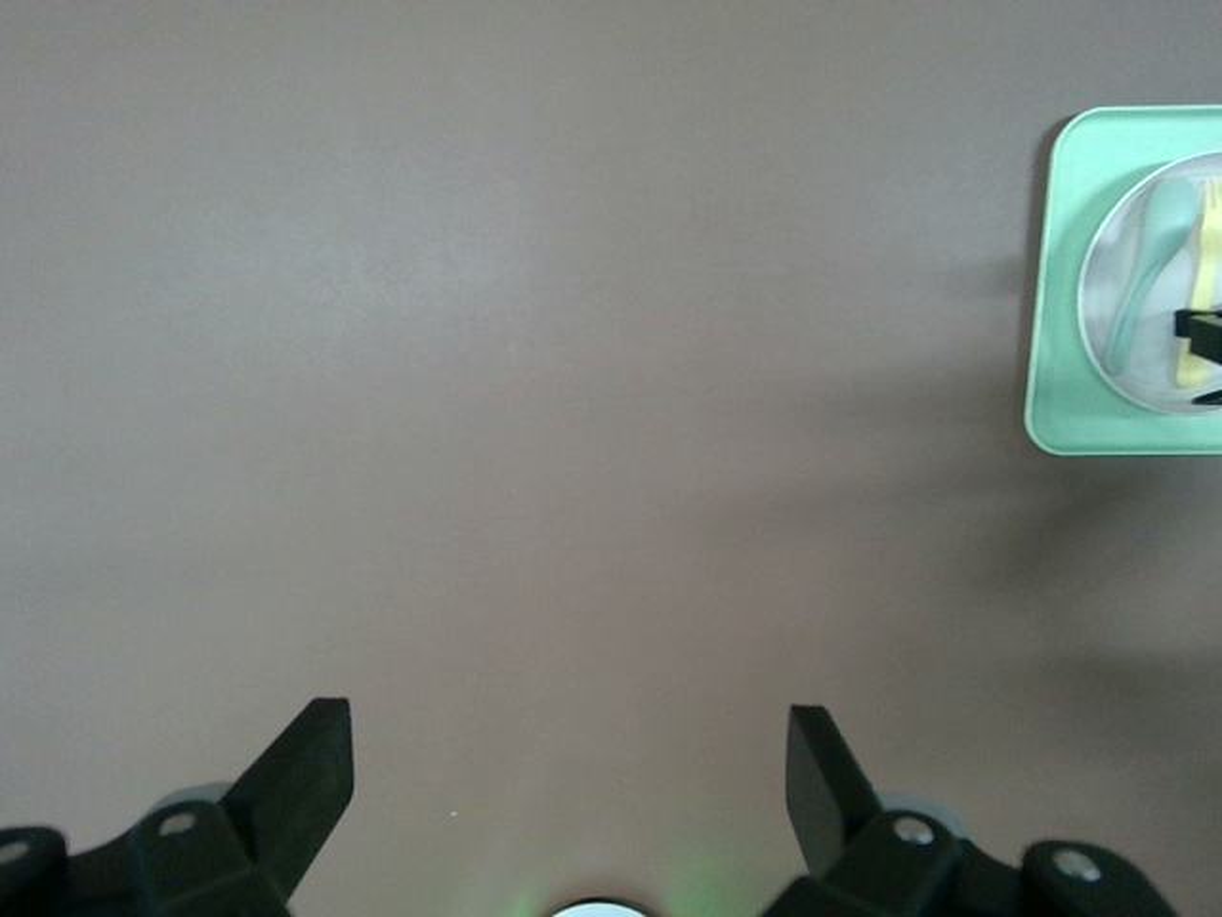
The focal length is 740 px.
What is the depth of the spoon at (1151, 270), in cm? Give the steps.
Actual size ≈ 14.8 cm
Edges: (1118, 372), (1183, 178)
Size in the image = √((1183 − 1118)² + (372 − 178)²) = 205 px
Depth = focal length × actual size / size in the image = 740 × 14.8 / 205 = 53.4 cm
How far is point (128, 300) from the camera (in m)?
0.601
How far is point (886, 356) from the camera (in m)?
0.599
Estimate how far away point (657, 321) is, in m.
0.597
